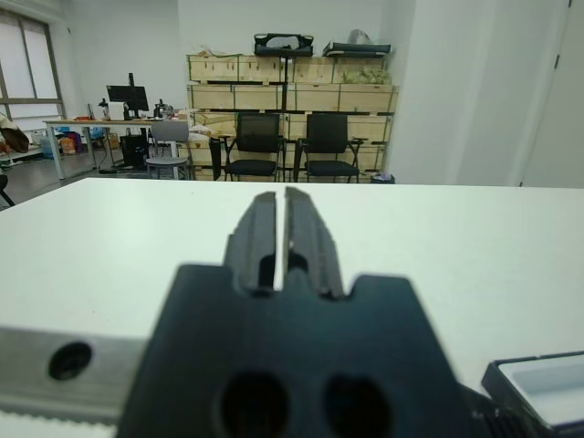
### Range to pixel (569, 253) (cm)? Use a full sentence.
From the viewpoint of this photo, pixel (569, 253) is 36 cm away.

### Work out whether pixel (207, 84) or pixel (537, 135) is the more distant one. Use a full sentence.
Out of pixel (207, 84) and pixel (537, 135), the one further from the camera is pixel (207, 84).

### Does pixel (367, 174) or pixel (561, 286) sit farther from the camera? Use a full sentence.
Of pixel (367, 174) and pixel (561, 286), the one farther from the camera is pixel (367, 174).

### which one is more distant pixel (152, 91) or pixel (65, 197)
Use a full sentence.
Of pixel (152, 91) and pixel (65, 197), the one with the larger depth is pixel (152, 91).

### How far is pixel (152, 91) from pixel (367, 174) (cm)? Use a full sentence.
distance from pixel (152, 91) to pixel (367, 174) is roughly 311 cm

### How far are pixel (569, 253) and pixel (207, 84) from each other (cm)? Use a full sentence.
Going straight from pixel (569, 253) to pixel (207, 84) covers 324 cm.

